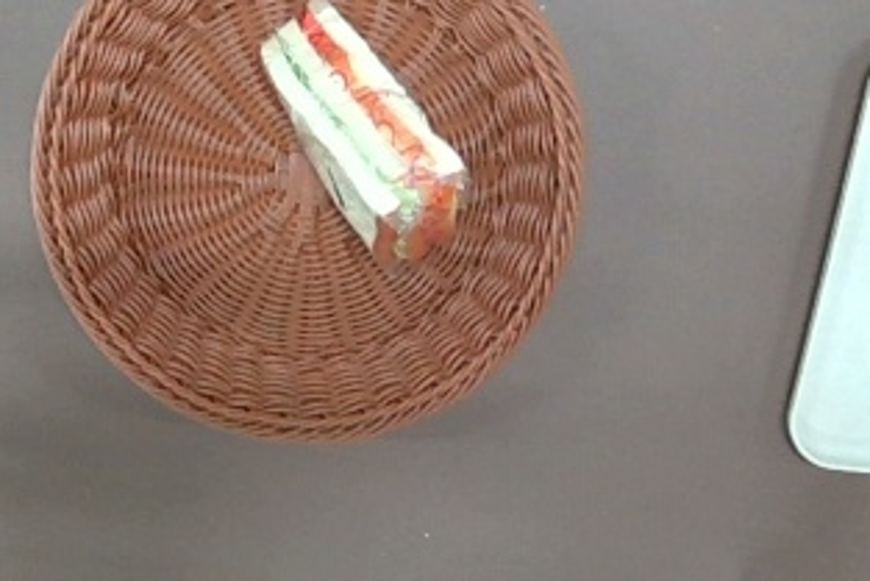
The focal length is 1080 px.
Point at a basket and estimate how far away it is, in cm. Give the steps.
Pixel: (207, 259)
Edges: (34, 165), (582, 165)
Size in the image = 582 - 34 = 548 px
Physical size ≈ 28.9 cm
Depth = focal length · physical size / size in the image = 1080 · 28.9 / 548 = 57.0 cm
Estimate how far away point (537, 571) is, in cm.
68.6
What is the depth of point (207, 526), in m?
0.677
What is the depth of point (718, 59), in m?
0.612
